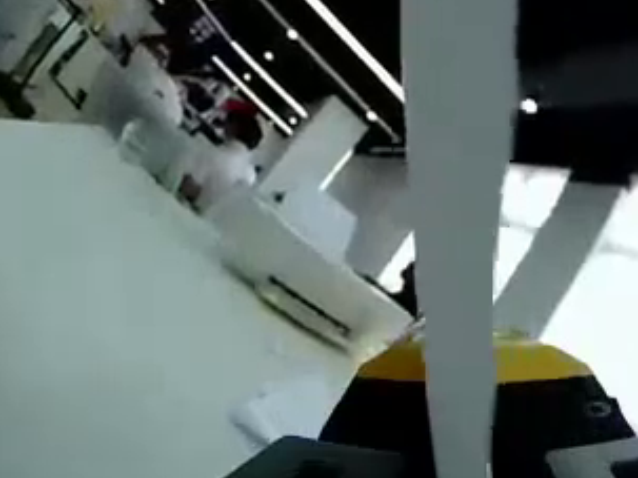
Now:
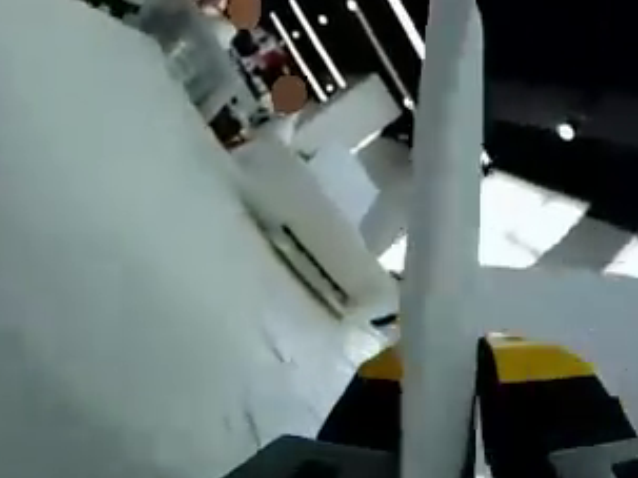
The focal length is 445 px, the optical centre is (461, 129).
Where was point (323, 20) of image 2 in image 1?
[269, 55]
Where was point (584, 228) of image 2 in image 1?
[571, 194]
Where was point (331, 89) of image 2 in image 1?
[294, 121]
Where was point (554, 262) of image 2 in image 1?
[550, 235]
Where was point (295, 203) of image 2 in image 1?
[277, 249]
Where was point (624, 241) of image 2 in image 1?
[613, 196]
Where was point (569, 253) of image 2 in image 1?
[562, 222]
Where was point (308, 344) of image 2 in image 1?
[314, 386]
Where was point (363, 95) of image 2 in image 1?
[326, 120]
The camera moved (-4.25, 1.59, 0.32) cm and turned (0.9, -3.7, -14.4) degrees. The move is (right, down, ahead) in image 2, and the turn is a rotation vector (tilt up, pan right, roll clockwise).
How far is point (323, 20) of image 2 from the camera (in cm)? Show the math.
Same point in image 1: (269, 55)
Lens distortion: too large to triangulate
Depth: about 587.0 cm
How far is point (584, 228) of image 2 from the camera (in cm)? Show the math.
Same point in image 1: (571, 194)
Lens distortion: small
Corrected for the turn = (571, 194) rotated by (-0.9, 3.7, 14.4) degrees = (581, 232)
Shift in y = 232 - 228 = 4 px, too small to triangulate
Depth: about 380.7 cm
